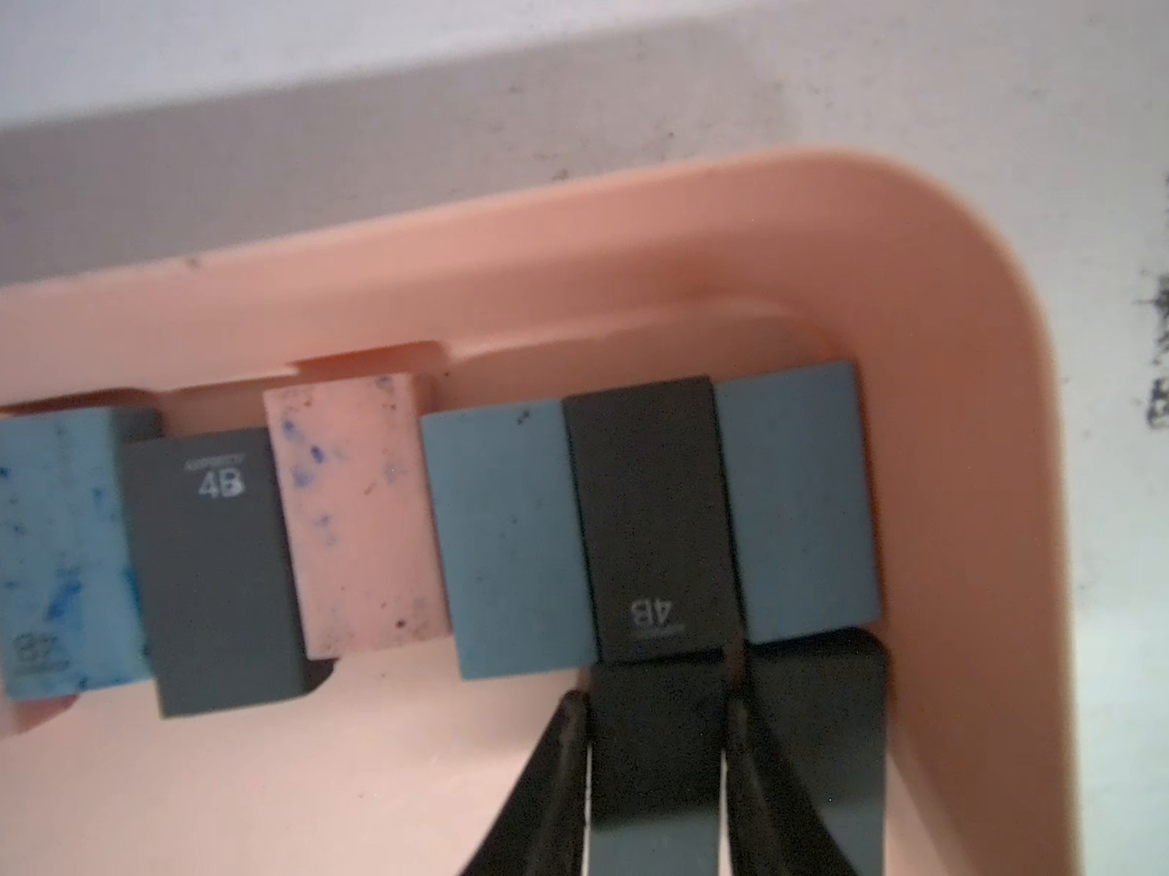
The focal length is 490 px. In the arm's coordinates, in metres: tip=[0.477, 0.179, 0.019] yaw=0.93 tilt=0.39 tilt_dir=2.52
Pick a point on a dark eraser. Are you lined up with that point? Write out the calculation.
Dark eraser: at (655, 767)
Going straight down, the gripper lands at: (660, 714)
Gap right in the picture ≈ -0.001 m
Gap up in the picture ≈ -0.004 m
Picture right, in the arm's axes = (cos(yaw), sin(yaw)) = (cos(0.93), sin(0.93)) = (0.598, 0.802)
Picture up, in the arm's axes = (-sin(yaw), cos(yaw)) = (-0.802, 0.598)
Move = gap right · picture right + gap up · picture up = -0.001 · (0.598, 0.802) + (-0.004) · (-0.802, 0.598) = (0.003, -0.003) m
Goal = tip + move = (0.477, 0.179) + (0.003, -0.003) = (0.480, 0.176) m
Length of the move = √(0.003² + (-0.003)²) = 0.004 m
Lined up (within 0.02 m)? 0.004 < 0.02, so yes
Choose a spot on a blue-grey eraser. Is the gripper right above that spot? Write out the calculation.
Blue-grey eraser: at (502, 532)
Going straight down, the gripper lands at: (660, 714)
Gap right in the picture ≈ -0.027 m
Gap up in the picture ≈ 0.036 m
Picture right, in the arm's axes = (cos(yaw), sin(yaw)) = (cos(0.93), sin(0.93)) = (0.598, 0.802)
Picture up, in the arm's axes = (-sin(yaw), cos(yaw)) = (-0.802, 0.598)
Move = gap right · picture right + gap up · picture up = -0.027 · (0.598, 0.802) + 0.036 · (-0.802, 0.598) = (-0.045, 0.000) m
Goal = tip + move = (0.477, 0.179) + (-0.045, 0.000) = (0.432, 0.179) m
Length of the move = √((-0.045)² + 0.000²) = 0.045 m
Lined up (within 0.02 m)? 0.045 ≥ 0.02, so no
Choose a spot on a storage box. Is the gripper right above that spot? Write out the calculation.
Storage box: at (1006, 363)
Going straight down, the gripper lands at: (660, 714)
Gap right in the picture ≈ 0.040 m
Gap up in the picture ≈ 0.061 m
Picture right, in the arm's axes = (cos(yaw), sin(yaw)) = (cos(0.93), sin(0.93)) = (0.598, 0.802)
Picture up, in the arm's axes = (-sin(yaw), cos(yaw)) = (-0.802, 0.598)
Move = gap right · picture right + gap up · picture up = 0.040 · (0.598, 0.802) + 0.061 · (-0.802, 0.598) = (-0.025, 0.069) m
Goal = tip + move = (0.477, 0.179) + (-0.025, 0.069) = (0.452, 0.248) m
Length of the move = √((-0.025)² + 0.069²) = 0.073 m
Lined up (within 0.02 m)? 0.073 ≥ 0.02, so no
